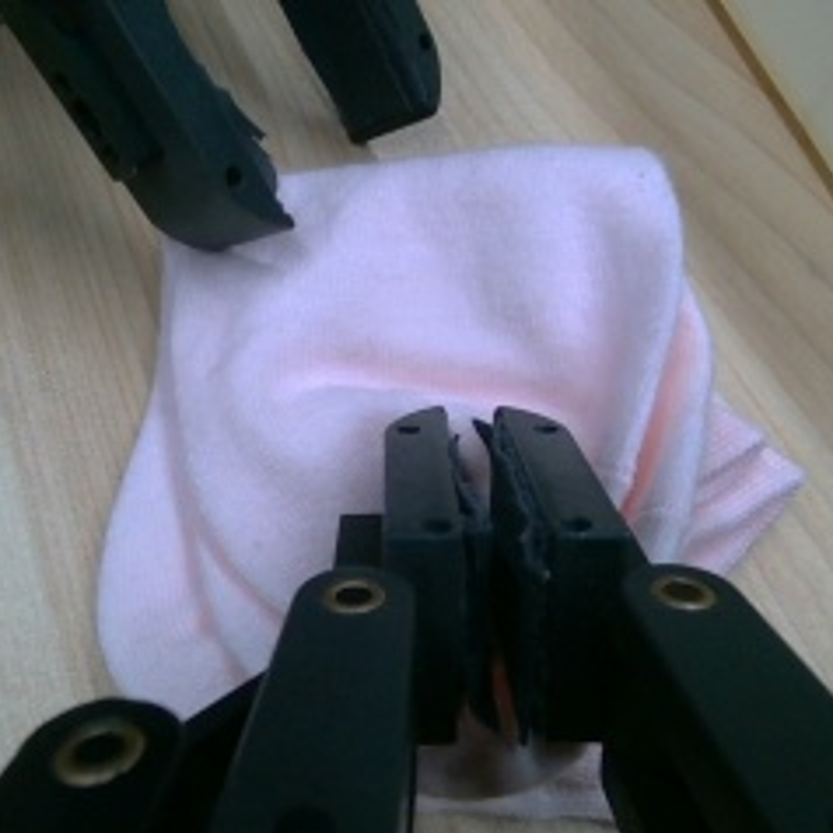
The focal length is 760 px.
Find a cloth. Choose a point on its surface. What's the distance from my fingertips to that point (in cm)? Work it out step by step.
Where the fingertips would meet: at (464, 478), depth ≈ 11.2 cm
Cloth: at (418, 299), depth ≈ 10.4 cm
Ahead = object depth − fingertip depth = 10.4 − 11.2 = -0.8 cm
Right of the fingertips ≈ -0.7 cm
Down from the fingertips ≈ -2.5 cm
Straight-line distance = √(ahead² + right² + down²) = √((-0.8)² + (-0.7)² + (-2.5)²) = 2.7 cm
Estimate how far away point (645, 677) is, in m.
0.06
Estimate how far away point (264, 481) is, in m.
0.09
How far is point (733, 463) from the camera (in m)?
0.12
